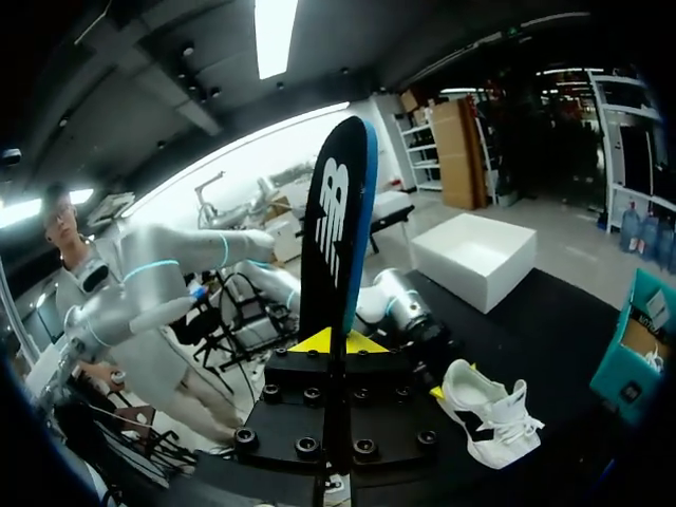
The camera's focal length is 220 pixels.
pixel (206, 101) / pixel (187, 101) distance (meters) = 0.89
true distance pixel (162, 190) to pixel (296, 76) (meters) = 3.84
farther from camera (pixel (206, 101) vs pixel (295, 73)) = pixel (295, 73)
